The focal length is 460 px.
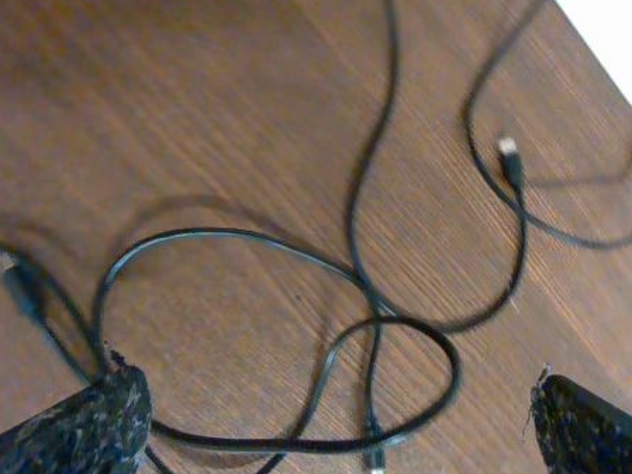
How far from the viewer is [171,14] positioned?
19.9cm

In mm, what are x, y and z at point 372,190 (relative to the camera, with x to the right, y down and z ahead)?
(27, -22, 218)

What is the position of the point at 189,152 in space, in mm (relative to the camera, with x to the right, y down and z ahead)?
(-53, -35, 196)

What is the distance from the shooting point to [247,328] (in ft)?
0.64

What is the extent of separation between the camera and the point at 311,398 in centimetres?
20.0

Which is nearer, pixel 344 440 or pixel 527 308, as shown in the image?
pixel 344 440

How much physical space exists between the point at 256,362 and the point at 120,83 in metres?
0.13

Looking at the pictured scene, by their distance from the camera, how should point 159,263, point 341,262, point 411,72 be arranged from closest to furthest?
1. point 159,263
2. point 341,262
3. point 411,72

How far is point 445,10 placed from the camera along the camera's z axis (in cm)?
24.2

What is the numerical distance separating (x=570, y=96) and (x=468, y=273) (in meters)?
0.13

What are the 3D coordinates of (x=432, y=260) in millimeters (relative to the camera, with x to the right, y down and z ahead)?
(58, 12, 224)

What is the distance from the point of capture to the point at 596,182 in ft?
0.86

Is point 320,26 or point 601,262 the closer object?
point 320,26

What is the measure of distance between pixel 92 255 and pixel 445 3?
8.45 inches

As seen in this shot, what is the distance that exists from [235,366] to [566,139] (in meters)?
0.22

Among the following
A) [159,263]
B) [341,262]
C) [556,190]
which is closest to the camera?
[159,263]

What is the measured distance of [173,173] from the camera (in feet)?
0.63

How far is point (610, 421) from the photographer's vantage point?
0.232ft

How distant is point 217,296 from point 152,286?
2.5cm

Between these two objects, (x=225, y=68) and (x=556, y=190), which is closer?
(x=225, y=68)

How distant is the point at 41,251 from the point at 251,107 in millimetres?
100

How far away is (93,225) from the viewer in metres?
0.18

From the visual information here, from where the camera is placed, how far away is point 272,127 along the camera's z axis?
207 millimetres
